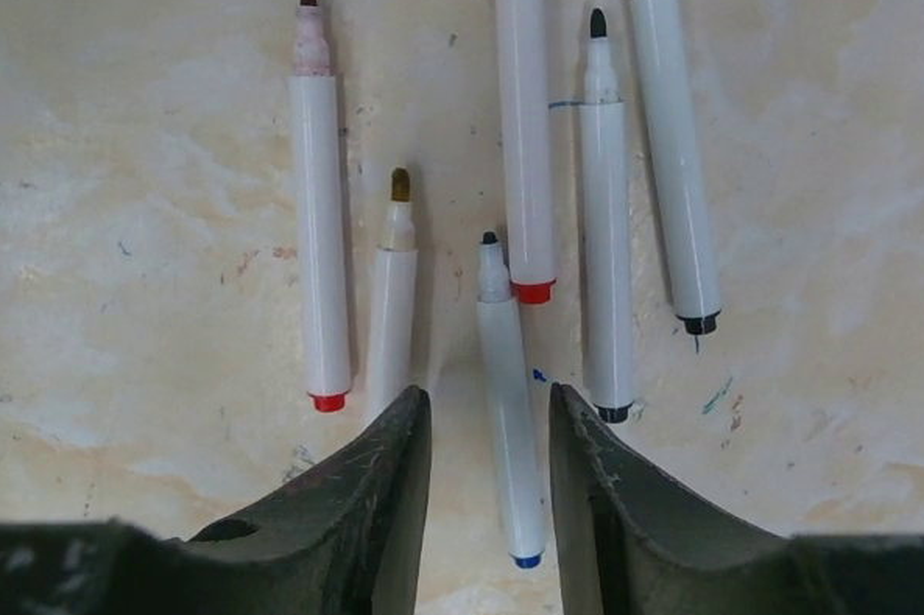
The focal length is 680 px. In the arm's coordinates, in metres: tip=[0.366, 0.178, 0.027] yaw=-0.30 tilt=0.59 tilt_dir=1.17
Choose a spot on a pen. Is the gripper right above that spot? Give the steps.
Pen: at (326, 344)
Where the gripper would land: (488, 383)
Offset right in the picture: about -0.035 m
Offset up in the picture: about 0.012 m
Picture right, in the arm's axes = (cos(yaw), sin(yaw)) = (cos(-0.30), sin(-0.30)) = (0.955, -0.296)
Picture up, in the arm's axes = (-sin(yaw), cos(yaw)) = (0.296, 0.955)
Move = offset right * picture right + offset up * picture up = -0.035 * (0.955, -0.296) + 0.012 * (0.296, 0.955) = (-0.030, 0.022) m
New position = tip + move = (0.366, 0.178) + (-0.030, 0.022) = (0.336, 0.200) m
Distance to move = sqrt((-0.030)^2 + 0.022^2) = 0.037 m
Lined up (within 0.02 m)? 0.037 >= 0.02, so no
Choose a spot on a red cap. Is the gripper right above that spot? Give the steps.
Red cap: at (533, 293)
Where the gripper would land: (488, 383)
Offset right in the picture: about 0.009 m
Offset up in the picture: about 0.024 m
Picture right, in the arm's axes = (cos(yaw), sin(yaw)) = (cos(-0.30), sin(-0.30)) = (0.955, -0.296)
Picture up, in the arm's axes = (-sin(yaw), cos(yaw)) = (0.296, 0.955)
Move = offset right * picture right + offset up * picture up = 0.009 * (0.955, -0.296) + 0.024 * (0.296, 0.955) = (0.016, 0.020) m
New position = tip + move = (0.366, 0.178) + (0.016, 0.020) = (0.382, 0.198) m
Distance to move = sqrt(0.016^2 + 0.020^2) = 0.026 m
Lined up (within 0.02 m)? 0.026 >= 0.02, so no
